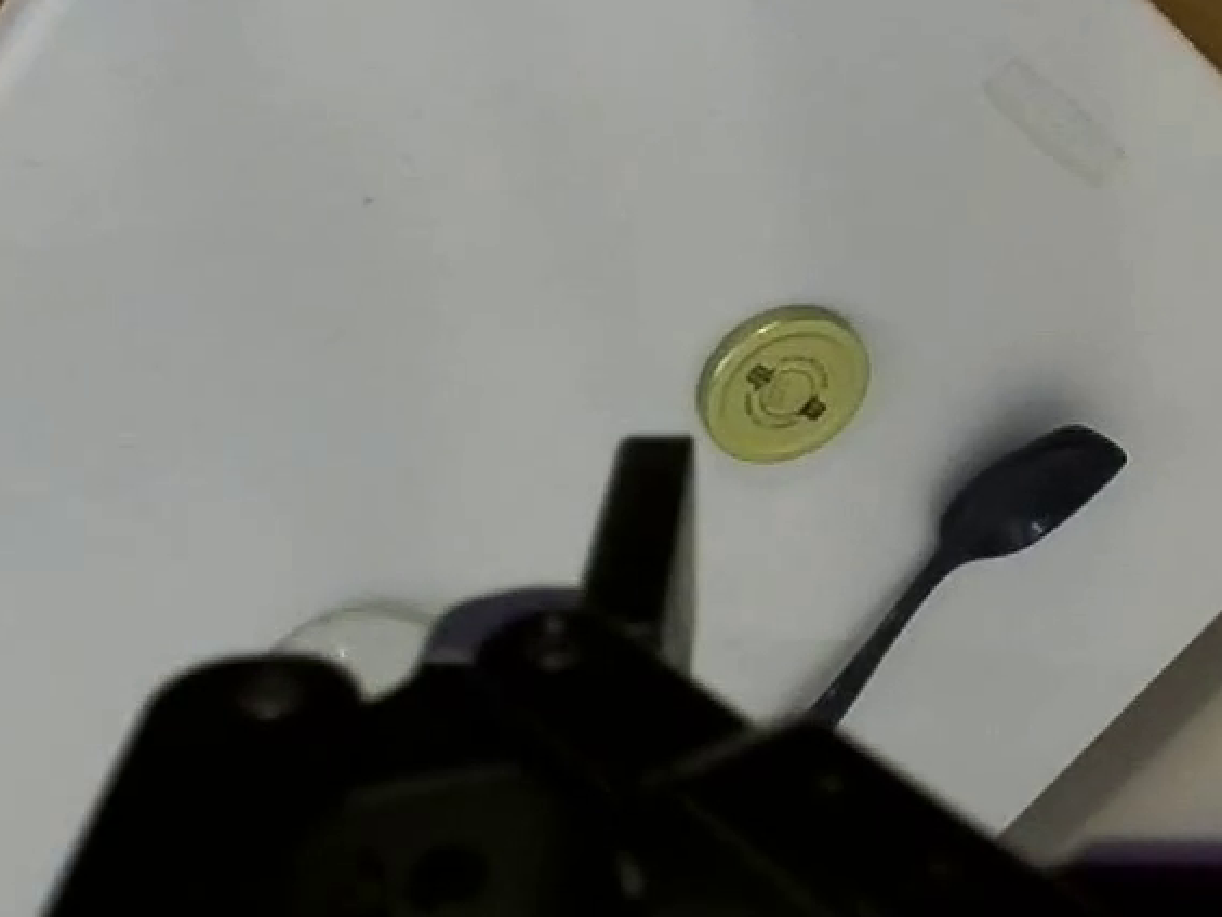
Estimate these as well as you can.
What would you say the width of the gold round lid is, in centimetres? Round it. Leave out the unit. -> 7
